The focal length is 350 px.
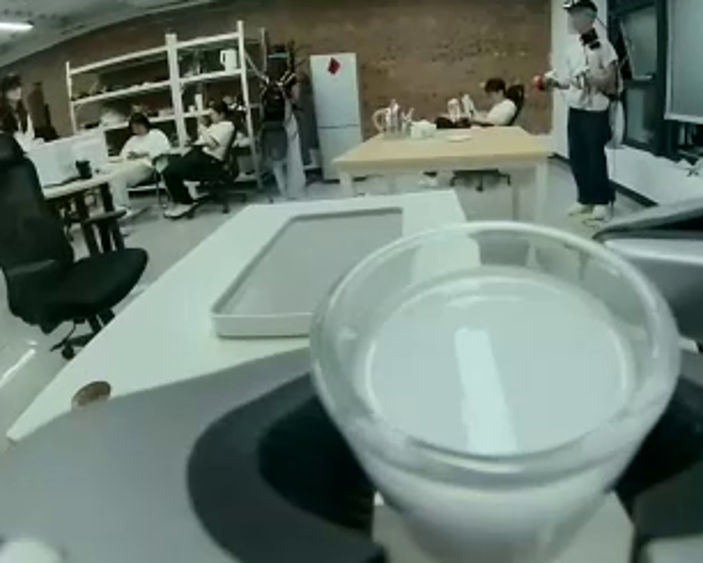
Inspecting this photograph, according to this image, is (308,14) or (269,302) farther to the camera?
(308,14)

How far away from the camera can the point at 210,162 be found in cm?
319.2

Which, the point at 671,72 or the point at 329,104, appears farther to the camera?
the point at 329,104

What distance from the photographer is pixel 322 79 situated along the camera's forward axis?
3371 millimetres

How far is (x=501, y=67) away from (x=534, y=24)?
69.3 centimetres

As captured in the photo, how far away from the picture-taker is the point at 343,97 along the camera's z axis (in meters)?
3.432

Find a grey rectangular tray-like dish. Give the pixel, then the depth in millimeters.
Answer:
[320,265], 566 millimeters

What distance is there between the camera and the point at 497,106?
263.3 centimetres

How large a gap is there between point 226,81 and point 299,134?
3.967 feet

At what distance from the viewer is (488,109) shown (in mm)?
3390

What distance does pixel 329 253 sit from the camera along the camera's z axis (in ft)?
1.948

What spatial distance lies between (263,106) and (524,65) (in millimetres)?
2955

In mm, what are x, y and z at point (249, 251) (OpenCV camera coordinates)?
(-191, -51, 692)

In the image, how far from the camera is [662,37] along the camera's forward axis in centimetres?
139.3

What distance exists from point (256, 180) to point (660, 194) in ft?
13.462

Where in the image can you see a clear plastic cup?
[497, 378]

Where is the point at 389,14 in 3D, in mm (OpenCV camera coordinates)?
(209, -2966, 3236)

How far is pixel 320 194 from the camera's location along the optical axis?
3635mm

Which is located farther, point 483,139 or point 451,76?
point 451,76
